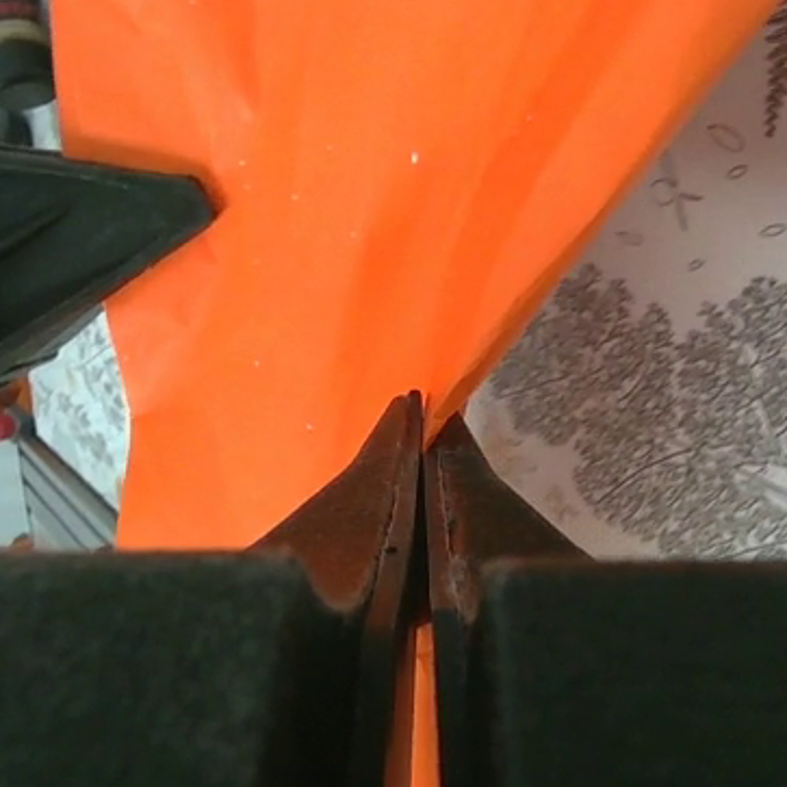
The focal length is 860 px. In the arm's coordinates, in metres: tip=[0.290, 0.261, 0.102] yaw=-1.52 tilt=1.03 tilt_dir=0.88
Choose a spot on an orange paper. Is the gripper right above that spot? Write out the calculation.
Orange paper: at (417, 20)
Going straight down, the gripper lands at: (710, 333)
Gap right in the image: about -0.040 m
Gap up in the image: about 0.070 m
Image right, in the arm's axes = (cos(yaw), sin(yaw)) = (cos(-1.52), sin(-1.52)) = (0.051, -0.999)
Image up, in the arm's axes = (-sin(yaw), cos(yaw)) = (0.999, 0.051)
Move = gap right * image right + gap up * image up = -0.040 * (0.051, -0.999) + 0.070 * (0.999, 0.051) = (0.068, 0.044) m
Goal = tip + move = (0.290, 0.261) + (0.068, 0.044) = (0.358, 0.305) m
Distance to move = sqrt(0.068^2 + 0.044^2) = 0.081 m
Lined up (within 0.02 m)? 0.081 >= 0.02, so no
